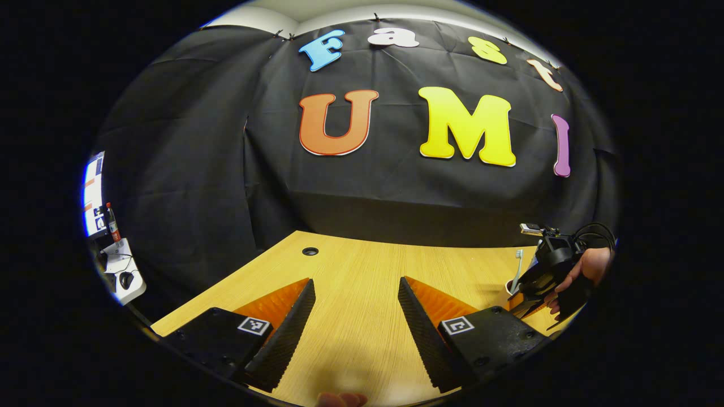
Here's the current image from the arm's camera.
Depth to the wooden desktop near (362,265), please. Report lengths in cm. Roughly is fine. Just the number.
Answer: 46
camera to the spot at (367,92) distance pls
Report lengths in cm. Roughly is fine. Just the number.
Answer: 53
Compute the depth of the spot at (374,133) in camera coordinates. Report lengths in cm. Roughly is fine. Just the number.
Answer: 55
